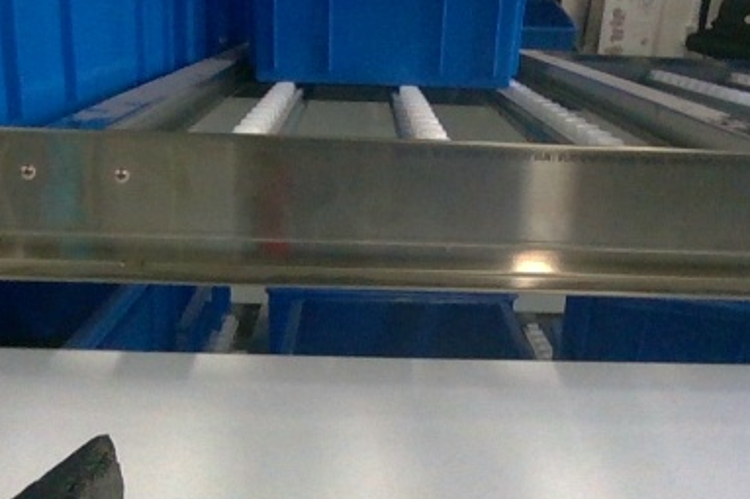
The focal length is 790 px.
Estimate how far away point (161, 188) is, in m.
0.485
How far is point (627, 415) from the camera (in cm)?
54.7
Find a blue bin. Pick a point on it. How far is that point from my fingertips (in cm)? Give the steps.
Where the fingertips would meet: at (445, 467), depth ≈ 10.1 cm
Blue bin: at (347, 8), depth ≈ 93.2 cm
Forward = object depth - fingertip depth = 93.2 - 10.1 = 83.1 cm
Right of the fingertips ≈ -4.2 cm
Down from the fingertips ≈ -35.8 cm
Distance = √(forward² + right² + down²) = √(83.1² + (-4.2)² + (-35.8)²) = 90.6 cm
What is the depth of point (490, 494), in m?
0.470
